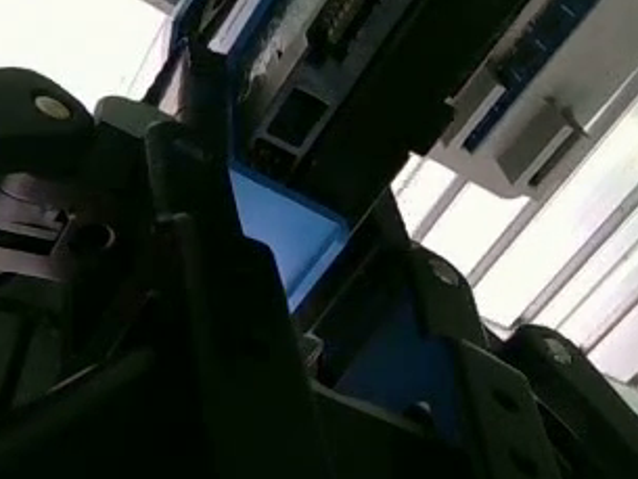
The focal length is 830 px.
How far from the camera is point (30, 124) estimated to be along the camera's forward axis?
0.101m

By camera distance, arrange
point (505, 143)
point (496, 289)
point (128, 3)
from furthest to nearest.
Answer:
point (496, 289), point (505, 143), point (128, 3)

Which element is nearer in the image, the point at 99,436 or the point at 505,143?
the point at 99,436

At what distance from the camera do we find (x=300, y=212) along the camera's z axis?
0.130 m

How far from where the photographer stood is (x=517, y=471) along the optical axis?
0.092 metres

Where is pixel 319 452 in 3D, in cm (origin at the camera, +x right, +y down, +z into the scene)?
(0.0, 1.9, 7.7)

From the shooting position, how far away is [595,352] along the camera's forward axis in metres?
0.465

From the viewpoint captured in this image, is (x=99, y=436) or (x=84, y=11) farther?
(x=84, y=11)

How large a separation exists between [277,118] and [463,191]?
284 millimetres

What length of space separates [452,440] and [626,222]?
35.0cm

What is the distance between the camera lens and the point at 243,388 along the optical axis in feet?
0.261

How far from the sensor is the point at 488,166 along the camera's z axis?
0.386 meters

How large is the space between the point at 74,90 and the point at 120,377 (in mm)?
299

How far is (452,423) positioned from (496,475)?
0.012 metres

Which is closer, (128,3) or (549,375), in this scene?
(549,375)

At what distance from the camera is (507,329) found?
45.3 cm

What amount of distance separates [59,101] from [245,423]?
0.057 m

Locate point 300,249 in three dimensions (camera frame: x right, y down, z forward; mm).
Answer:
(-3, 2, 134)

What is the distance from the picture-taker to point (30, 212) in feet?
0.346

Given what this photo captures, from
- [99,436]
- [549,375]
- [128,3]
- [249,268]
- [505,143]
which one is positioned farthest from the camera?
[505,143]

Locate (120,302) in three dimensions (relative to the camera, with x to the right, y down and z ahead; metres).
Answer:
(-0.025, 0.008, 0.101)

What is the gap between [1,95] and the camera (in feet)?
0.338

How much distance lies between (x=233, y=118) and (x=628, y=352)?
382 mm
